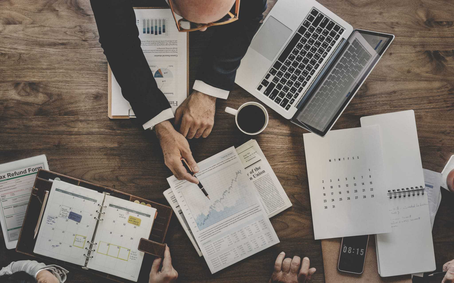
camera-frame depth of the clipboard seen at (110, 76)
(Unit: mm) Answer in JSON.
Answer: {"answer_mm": 868}
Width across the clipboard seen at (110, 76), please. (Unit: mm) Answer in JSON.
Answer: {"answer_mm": 226}
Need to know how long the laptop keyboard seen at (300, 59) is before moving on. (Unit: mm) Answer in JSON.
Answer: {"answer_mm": 263}
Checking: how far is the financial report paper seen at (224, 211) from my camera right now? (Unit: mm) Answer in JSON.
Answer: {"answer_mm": 867}
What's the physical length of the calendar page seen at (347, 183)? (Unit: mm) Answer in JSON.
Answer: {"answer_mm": 284}
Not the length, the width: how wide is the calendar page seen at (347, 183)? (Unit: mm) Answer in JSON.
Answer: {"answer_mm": 201}
